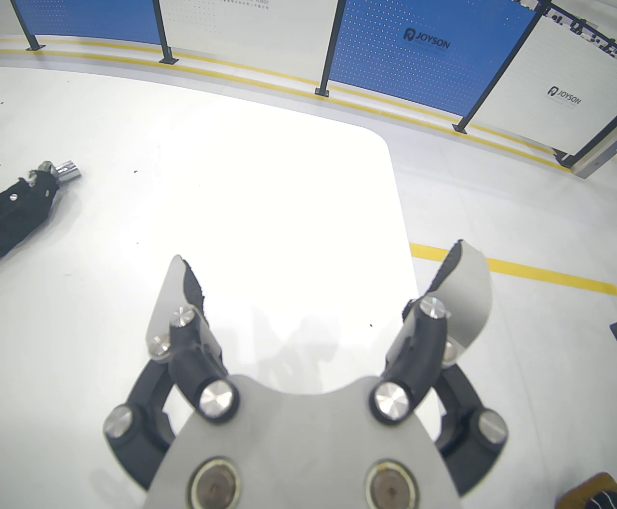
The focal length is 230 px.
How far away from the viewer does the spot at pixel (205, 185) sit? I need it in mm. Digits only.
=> 277
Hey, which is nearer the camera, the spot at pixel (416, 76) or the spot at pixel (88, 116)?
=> spot at pixel (88, 116)
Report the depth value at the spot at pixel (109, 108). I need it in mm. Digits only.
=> 326
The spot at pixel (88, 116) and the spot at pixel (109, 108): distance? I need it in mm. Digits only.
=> 32
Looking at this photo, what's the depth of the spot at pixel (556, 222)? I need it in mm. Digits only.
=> 1624
